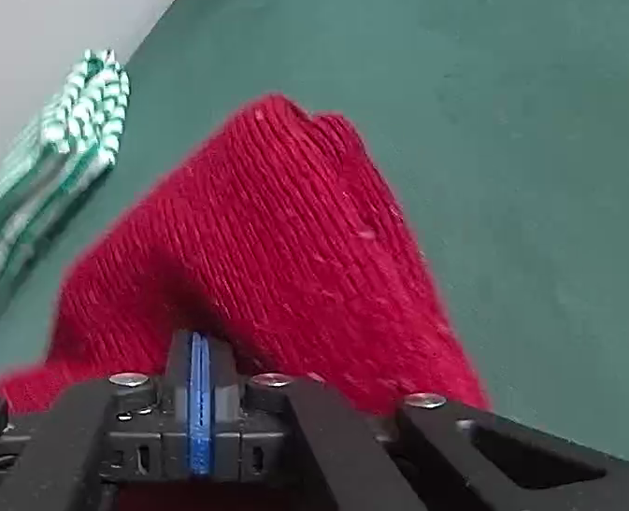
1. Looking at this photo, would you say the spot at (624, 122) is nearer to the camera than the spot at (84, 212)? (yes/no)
yes
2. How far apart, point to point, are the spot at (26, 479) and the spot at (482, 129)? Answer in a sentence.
The estimated distance from the spot at (482, 129) to the spot at (26, 479) is 0.209 m.
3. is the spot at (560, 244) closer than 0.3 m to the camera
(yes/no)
yes
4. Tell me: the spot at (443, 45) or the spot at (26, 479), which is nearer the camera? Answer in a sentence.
Out of the spot at (443, 45) and the spot at (26, 479), closest to the camera is the spot at (26, 479).
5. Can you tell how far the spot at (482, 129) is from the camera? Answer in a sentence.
In this image, the depth of the spot at (482, 129) is roughly 0.245 m.
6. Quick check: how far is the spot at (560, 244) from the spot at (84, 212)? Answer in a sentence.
Measured in 3D, the distance from the spot at (560, 244) to the spot at (84, 212) is 0.415 m.
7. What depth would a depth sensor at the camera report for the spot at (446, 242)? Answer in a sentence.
The camera sees the spot at (446, 242) at a depth of 0.238 m.
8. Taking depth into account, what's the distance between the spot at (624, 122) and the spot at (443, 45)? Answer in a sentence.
The distance separating the spot at (624, 122) and the spot at (443, 45) is roughly 0.111 m.
